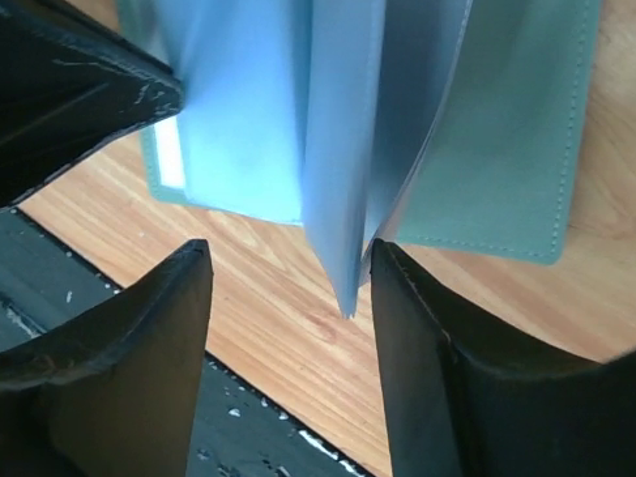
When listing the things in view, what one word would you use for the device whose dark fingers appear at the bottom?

Gripper

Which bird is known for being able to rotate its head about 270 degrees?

The owl

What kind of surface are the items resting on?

They are resting on a light brown surface with a wood grain.

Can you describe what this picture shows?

Dark gripper fingers are close to a folded, pale blue sheet-like item and a flat grey-green piece with a stitched edge, on a wood-grain surface.

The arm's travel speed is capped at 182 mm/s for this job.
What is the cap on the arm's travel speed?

182 mm/s

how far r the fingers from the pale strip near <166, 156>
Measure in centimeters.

9.5 cm.

